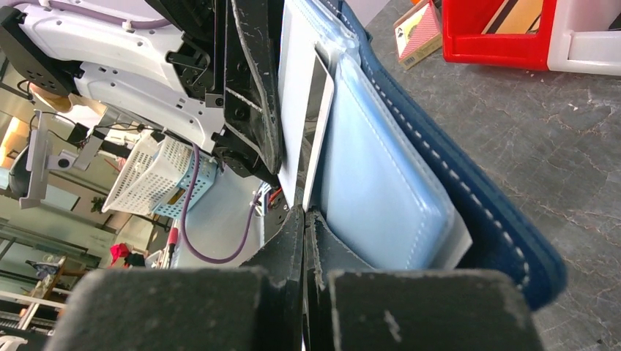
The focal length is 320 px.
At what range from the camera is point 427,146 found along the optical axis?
0.229 feet

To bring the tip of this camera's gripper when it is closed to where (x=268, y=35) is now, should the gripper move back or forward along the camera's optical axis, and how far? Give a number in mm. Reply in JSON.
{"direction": "forward", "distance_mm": 26}

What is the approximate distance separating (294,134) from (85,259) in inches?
238.49

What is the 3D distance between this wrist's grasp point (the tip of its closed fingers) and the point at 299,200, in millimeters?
6

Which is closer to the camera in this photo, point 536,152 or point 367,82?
point 367,82

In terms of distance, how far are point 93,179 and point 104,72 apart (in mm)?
5370

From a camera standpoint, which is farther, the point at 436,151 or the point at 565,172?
the point at 565,172

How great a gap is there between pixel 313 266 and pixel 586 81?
311mm

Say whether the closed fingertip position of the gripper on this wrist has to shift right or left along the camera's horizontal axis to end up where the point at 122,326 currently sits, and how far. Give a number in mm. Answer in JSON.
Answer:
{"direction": "left", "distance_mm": 17}

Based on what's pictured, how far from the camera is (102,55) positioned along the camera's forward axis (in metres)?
0.344

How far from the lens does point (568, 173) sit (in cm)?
23.9

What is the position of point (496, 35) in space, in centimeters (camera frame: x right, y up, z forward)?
(17.9, 13.5, 29.9)

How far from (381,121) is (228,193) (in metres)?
0.709

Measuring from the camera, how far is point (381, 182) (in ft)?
0.265

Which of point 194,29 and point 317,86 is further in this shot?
point 194,29

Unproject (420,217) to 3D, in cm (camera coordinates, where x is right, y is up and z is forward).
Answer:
(2.3, -0.8, 6.5)

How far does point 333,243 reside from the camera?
96mm

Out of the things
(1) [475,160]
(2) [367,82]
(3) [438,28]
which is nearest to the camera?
(2) [367,82]

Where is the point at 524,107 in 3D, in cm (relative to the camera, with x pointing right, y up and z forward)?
(20.0, 6.4, 29.1)

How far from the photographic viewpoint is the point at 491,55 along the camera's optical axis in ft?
1.008

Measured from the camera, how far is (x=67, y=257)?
15.665 feet

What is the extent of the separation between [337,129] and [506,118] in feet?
0.883

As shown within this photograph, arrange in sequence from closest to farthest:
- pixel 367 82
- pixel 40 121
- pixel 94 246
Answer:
pixel 367 82 < pixel 40 121 < pixel 94 246

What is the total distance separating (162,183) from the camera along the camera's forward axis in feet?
2.707

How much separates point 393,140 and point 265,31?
132 millimetres

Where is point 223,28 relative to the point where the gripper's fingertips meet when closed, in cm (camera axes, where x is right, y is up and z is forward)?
(-5.4, 11.3, 5.5)

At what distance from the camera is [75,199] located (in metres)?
5.023
